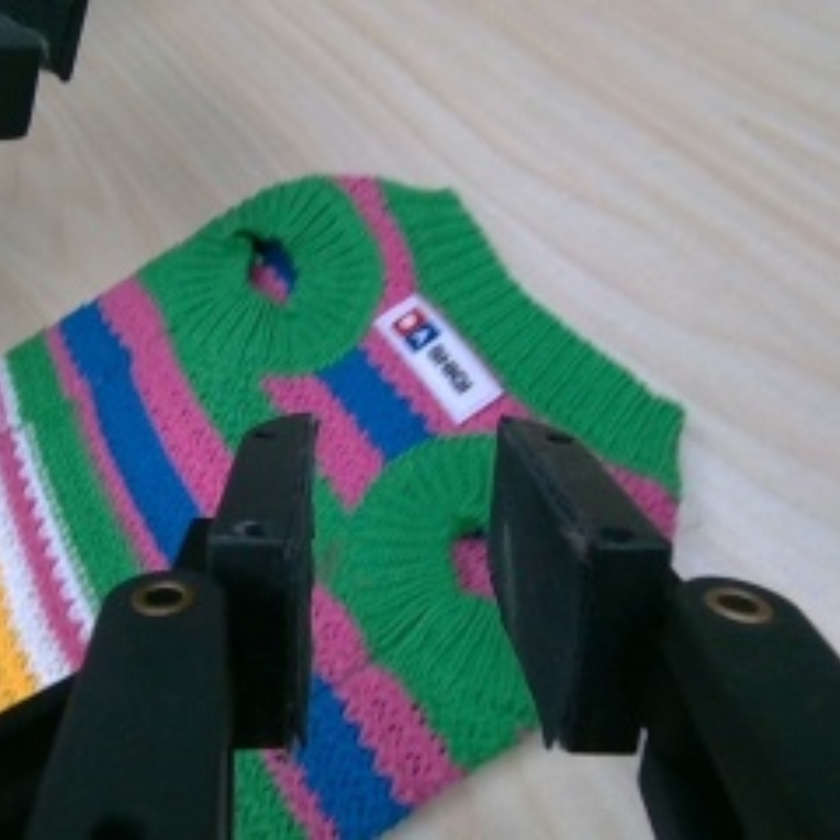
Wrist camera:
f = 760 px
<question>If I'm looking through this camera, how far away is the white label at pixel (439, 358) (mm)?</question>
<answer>198 millimetres</answer>
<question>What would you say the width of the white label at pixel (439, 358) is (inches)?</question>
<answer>0.6 inches</answer>
